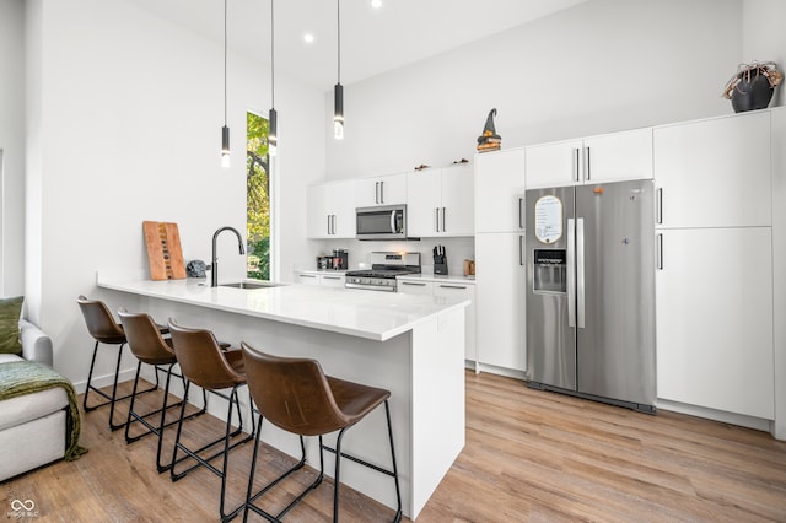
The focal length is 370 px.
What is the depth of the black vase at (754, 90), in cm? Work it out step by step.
Edges: (731, 93), (774, 93)
Physical size ~ 28.8 cm
Size in the image = 774 - 731 = 43 px
Depth = focal length * physical size / size in the image = 370 * 28.8 / 43 = 247.8 cm
